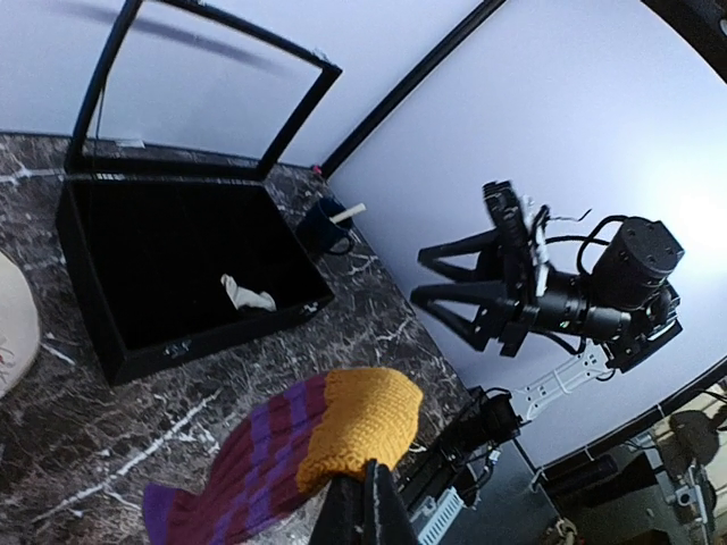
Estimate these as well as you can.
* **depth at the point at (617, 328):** 296 mm
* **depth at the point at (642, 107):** 651 mm
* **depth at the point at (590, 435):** 766 mm
